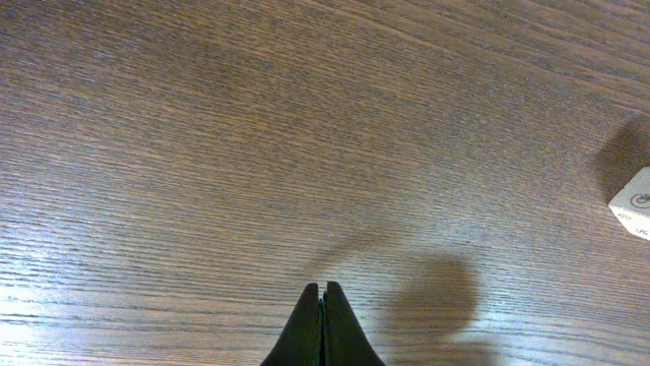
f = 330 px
distance the spot at [133, 333] to the spot at [565, 334] (m): 0.25
the spot at [79, 227] depth estimate (m): 0.14
the spot at [225, 307] depth from viewpoint (m): 0.16
Euclidean the spot at [435, 70]–the spot at [225, 307] (m): 0.15
the spot at [540, 167] to the spot at [79, 227] dist (m): 0.22
